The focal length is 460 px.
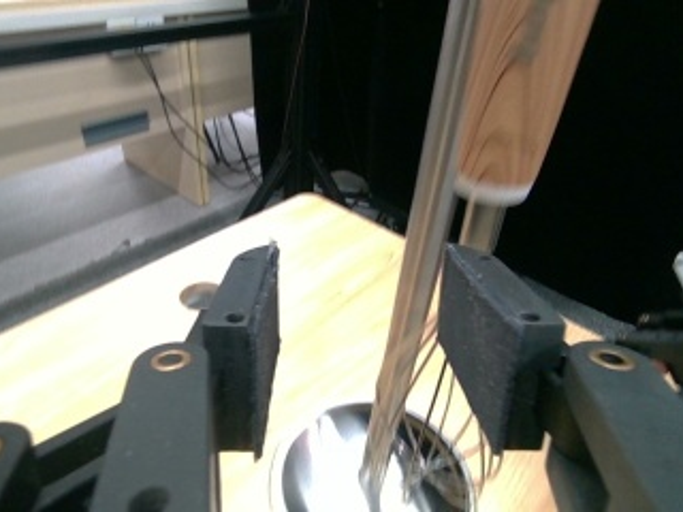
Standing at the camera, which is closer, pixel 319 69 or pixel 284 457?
pixel 284 457

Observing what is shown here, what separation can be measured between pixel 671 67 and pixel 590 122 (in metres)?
0.166

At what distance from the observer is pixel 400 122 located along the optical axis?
4.397ft

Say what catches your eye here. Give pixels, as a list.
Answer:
- handle (519, 97)

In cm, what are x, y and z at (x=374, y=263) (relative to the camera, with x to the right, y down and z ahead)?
(3.8, 0.9, 55.5)

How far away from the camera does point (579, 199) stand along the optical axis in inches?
44.82

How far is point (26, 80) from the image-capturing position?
111.4cm

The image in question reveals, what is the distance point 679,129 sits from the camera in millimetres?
952

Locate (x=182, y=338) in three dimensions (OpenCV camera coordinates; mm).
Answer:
(-153, 79, 434)

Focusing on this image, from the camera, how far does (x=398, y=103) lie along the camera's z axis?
131.9 centimetres

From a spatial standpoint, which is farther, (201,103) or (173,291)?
(201,103)

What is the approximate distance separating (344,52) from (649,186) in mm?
858

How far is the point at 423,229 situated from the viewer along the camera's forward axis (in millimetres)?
199

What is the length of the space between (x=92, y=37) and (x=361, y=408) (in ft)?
3.130

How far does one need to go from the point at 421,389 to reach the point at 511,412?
0.348 m

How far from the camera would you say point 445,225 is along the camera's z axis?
0.197m

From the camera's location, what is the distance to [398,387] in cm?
26.0

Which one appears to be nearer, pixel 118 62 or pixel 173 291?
pixel 173 291
